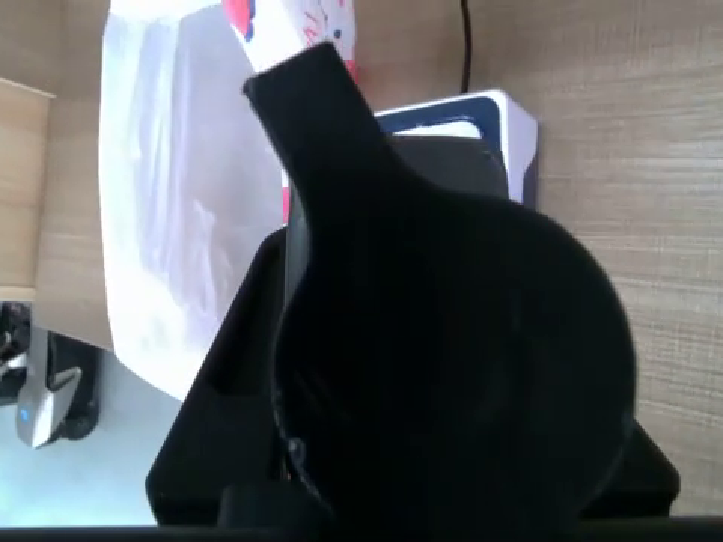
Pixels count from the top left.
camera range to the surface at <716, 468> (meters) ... 0.257
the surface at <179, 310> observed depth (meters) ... 0.395
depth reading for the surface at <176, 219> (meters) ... 0.422
